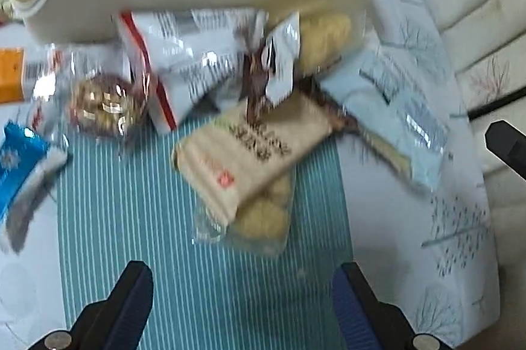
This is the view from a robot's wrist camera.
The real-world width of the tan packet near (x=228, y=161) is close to 2.3 in.
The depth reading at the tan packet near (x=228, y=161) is 9.4 in.
